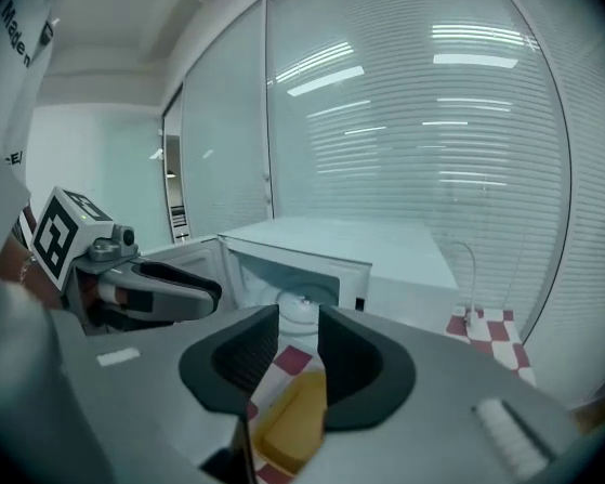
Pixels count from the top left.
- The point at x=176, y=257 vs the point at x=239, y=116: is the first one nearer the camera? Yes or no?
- Yes
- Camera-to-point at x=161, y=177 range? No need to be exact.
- Approximately 193 centimetres
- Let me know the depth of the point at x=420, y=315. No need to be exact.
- Approximately 17 centimetres
